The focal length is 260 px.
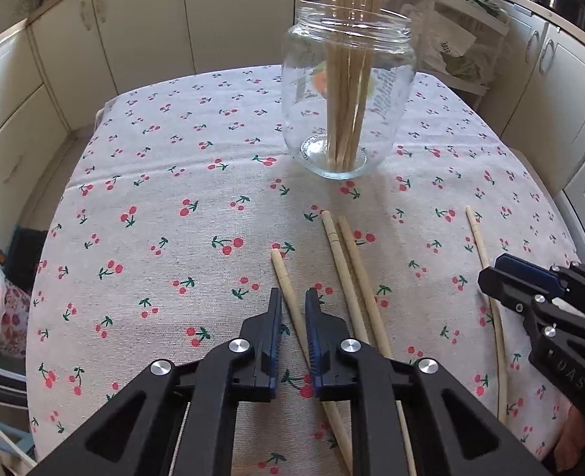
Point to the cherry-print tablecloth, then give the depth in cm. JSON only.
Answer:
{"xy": [168, 219], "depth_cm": 15.6}

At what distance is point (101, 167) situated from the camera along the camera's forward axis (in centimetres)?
18.1

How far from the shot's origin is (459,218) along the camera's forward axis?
168 millimetres

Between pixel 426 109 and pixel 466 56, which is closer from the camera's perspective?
pixel 426 109

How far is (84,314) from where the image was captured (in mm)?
113

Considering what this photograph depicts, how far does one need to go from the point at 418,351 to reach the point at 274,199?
129mm

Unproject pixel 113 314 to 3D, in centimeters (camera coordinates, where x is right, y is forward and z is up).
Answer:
(-10.5, 11.7, -4.5)

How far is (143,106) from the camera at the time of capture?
9.33 inches

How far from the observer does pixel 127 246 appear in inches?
5.62

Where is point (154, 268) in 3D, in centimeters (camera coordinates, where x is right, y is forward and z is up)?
(-8.3, 13.7, -1.9)

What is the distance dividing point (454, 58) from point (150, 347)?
3.084 ft

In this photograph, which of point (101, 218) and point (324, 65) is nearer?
point (324, 65)

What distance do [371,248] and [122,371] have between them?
16.2 centimetres

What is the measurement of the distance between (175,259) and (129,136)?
0.538ft

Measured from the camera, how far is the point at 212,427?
0.04 m

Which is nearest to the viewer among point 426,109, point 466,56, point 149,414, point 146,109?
point 149,414

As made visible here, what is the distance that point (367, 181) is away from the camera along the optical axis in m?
0.18

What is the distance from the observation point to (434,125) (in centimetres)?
23.6

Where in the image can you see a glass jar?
(347, 104)
